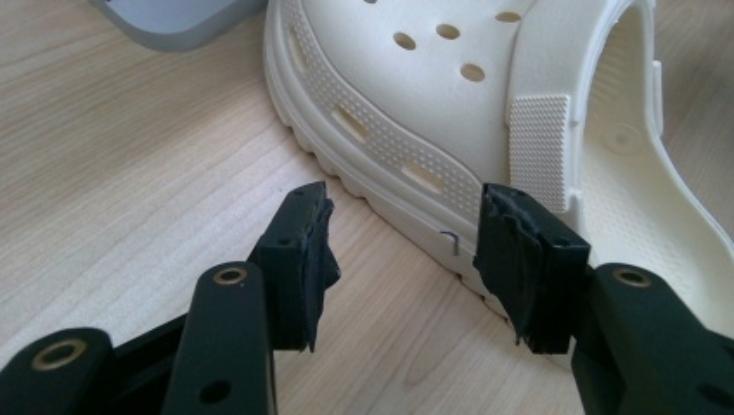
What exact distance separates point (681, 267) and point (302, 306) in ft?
0.612

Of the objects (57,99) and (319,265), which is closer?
(319,265)

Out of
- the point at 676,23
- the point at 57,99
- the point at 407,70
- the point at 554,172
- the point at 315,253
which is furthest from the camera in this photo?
the point at 676,23

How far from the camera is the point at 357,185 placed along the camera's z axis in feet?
0.554

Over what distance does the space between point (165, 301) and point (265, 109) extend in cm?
9.7

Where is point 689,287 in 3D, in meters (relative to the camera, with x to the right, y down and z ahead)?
(0.148, 0.037, 0.171)

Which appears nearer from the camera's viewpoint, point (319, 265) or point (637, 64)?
point (319, 265)

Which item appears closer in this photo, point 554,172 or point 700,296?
point 554,172

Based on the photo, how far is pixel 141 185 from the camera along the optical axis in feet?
0.512

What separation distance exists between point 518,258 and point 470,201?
60 mm

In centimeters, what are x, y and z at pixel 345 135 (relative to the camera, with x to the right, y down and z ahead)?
(-0.9, -3.0, 15.6)

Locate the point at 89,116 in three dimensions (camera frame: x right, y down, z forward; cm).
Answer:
(-11.9, -3.9, 15.9)

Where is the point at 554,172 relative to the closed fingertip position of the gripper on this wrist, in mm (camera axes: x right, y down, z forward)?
(48, -18, 2)

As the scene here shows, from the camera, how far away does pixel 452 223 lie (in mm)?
152

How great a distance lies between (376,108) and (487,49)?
4.4 centimetres

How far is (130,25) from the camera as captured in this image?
167 millimetres

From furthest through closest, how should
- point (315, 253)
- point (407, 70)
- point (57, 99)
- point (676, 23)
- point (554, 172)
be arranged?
point (676, 23), point (57, 99), point (407, 70), point (554, 172), point (315, 253)

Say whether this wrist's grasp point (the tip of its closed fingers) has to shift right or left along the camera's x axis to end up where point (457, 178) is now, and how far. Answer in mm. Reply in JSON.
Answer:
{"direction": "right", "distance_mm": 24}

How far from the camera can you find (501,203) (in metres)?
0.093

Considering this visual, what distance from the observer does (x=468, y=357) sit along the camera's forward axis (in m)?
0.171

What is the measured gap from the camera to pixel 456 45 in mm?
135

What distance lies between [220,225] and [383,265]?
7.4cm

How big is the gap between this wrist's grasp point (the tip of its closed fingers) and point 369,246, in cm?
6.3

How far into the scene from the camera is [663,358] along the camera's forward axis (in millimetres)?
52

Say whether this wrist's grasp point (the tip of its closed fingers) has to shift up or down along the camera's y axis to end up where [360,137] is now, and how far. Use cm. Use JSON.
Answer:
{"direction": "up", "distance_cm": 3.6}

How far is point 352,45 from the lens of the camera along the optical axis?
0.453ft

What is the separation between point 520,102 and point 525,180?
0.025 metres
